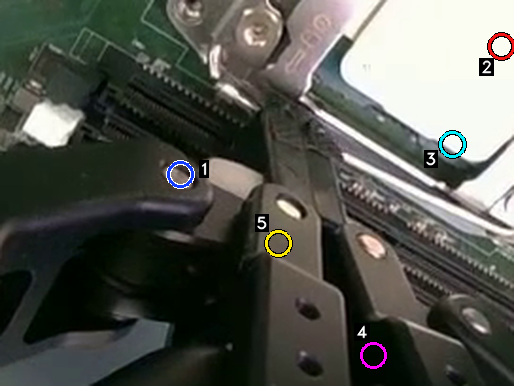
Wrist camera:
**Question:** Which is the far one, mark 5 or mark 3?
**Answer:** mark 3

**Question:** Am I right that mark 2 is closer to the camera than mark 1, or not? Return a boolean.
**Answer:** False

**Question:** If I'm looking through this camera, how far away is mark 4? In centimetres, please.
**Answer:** 10.3

